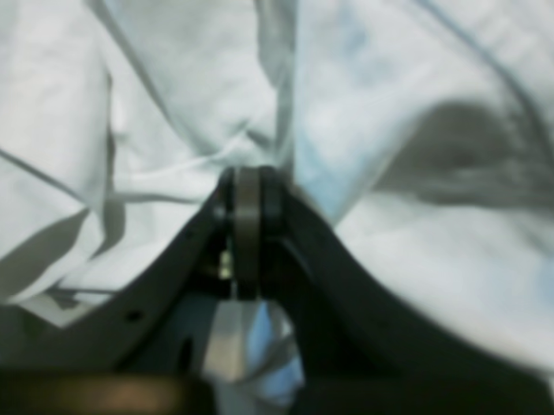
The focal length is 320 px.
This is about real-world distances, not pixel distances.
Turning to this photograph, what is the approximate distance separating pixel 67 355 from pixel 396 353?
0.173 ft

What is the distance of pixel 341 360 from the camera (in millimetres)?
63

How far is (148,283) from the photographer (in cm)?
6.6

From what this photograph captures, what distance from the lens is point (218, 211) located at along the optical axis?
9.3cm

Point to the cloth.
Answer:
(432, 231)

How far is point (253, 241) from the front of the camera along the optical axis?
9.3 centimetres

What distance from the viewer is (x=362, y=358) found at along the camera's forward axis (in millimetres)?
55

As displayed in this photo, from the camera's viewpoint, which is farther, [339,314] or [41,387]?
[339,314]

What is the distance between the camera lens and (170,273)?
70 mm

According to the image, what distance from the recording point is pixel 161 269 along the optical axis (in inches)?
2.78

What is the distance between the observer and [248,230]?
0.09 meters

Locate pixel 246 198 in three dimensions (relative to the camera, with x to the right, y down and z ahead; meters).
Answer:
(-0.009, -0.003, 0.095)

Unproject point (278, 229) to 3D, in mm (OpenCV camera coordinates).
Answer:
(0, 6, 92)

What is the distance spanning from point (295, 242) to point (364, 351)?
34 mm

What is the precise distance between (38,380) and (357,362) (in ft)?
0.16
